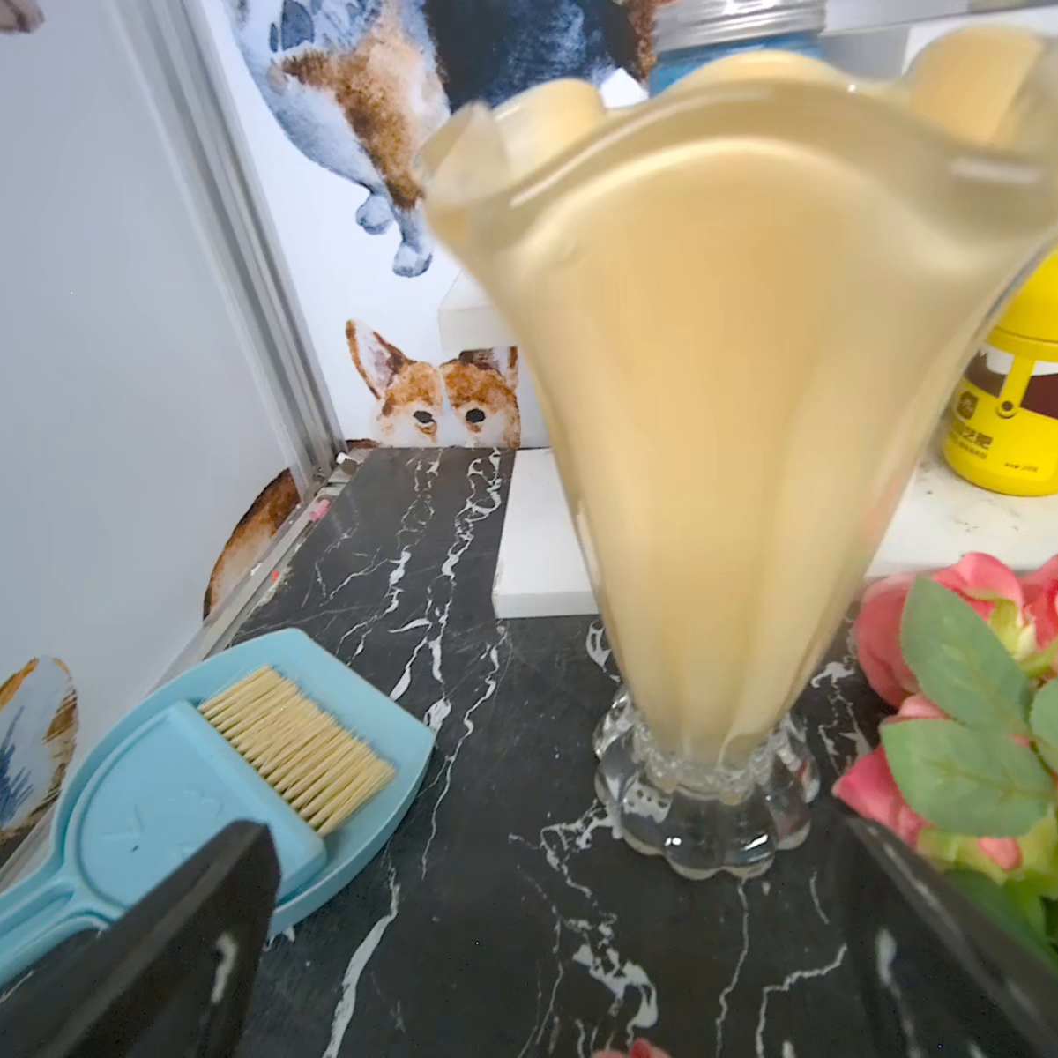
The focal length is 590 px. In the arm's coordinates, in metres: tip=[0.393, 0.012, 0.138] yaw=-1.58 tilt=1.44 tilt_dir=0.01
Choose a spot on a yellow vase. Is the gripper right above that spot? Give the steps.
Yellow vase: at (737, 411)
Going straight down, the gripper lands: below the picture
Gap right in the picture ≈ 0.037 m
Gap up in the picture ≈ 0.050 m
Picture right, in the arm's axes = (cos(yaw), sin(yaw)) = (cos(-1.58), sin(-1.58)) = (-0.009, -1.000)
Picture up, in the arm's axes = (-sin(yaw), cos(yaw)) = (1.000, -0.009)
Move = gap right × picture right + gap up × picture up = 0.037 × (-0.009, -1.000) + 0.050 × (1.000, -0.009) = (0.050, -0.037) m
New position = tip + move = (0.393, 0.012) + (0.050, -0.037) = (0.443, -0.025) m
Distance to move = √(0.050² + (-0.037)²) = 0.062 m
Lined up (within 0.02 m)? 0.062 ≥ 0.02, so no
